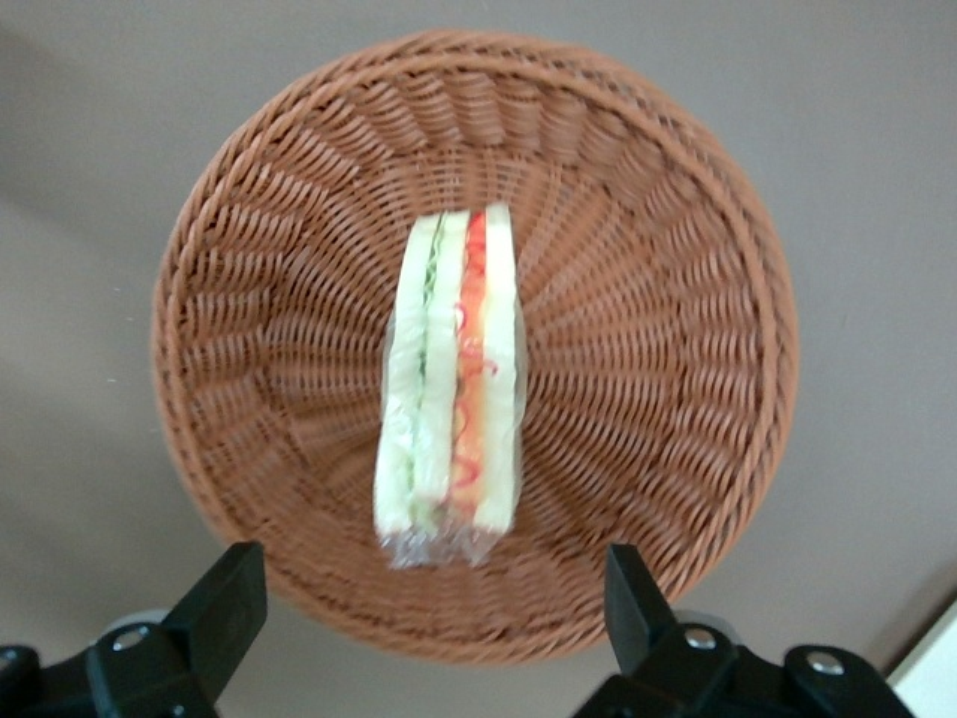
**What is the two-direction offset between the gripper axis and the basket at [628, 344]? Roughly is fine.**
right: 9 cm, up: 4 cm

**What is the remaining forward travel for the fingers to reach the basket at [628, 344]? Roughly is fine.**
14 cm

